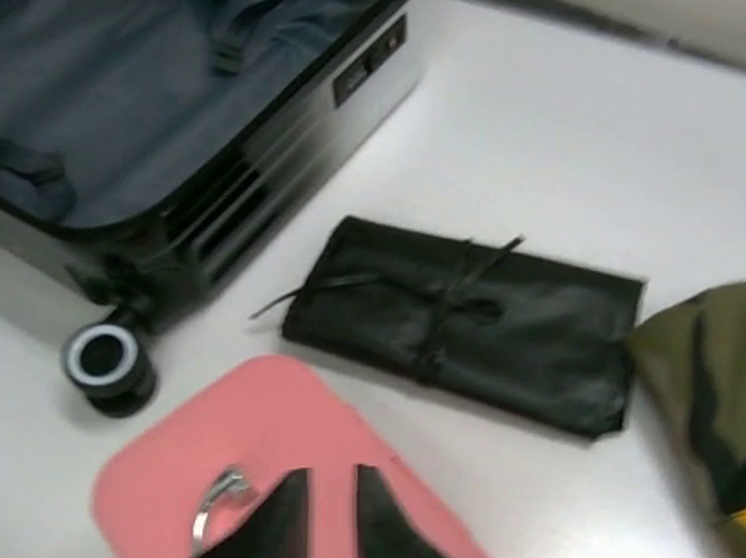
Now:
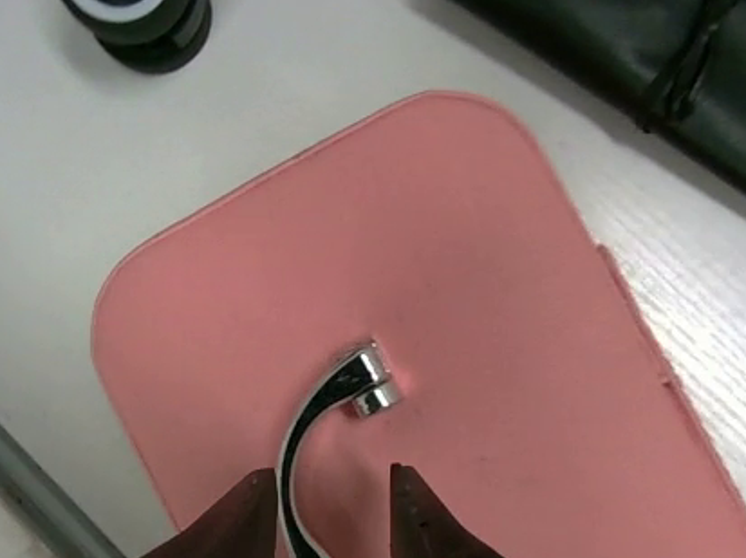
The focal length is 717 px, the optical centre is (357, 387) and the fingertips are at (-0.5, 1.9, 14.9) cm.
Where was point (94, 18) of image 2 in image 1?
[87, 385]
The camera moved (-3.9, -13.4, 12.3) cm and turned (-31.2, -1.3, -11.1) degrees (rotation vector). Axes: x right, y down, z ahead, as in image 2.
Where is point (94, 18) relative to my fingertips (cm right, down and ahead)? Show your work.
Match in image 1: (87, 385)
Lens distortion: small
Corrected for the turn = (87, 385) rotated by (31.2, 1.3, 11.1) degrees = (105, -112)
Parallax in y = -112 - 18 = -130 px
Pixels from centre = -112 - 387 = -499 px
Depth = (focal length * move down - pixels from centre * move ahead) / parallax = (717 * (-13.4) - (-499) * 12.3) / (-130) = (-9607.8 - (-6137.7)) / (-130) = -3470.1 / (-130) = 26.7 cm
Right of the camera ~ -9.9 cm
Down from the camera ~ -13.9 cm
From the fingertips = (right, down, depth) - fingertips = (-9.9, -13.9, 26.7) - (-0.5, 1.9, 14.9) = (-9.4, -15.8, 11.8) cm
If I closed now, would that point be between the fingertips? no
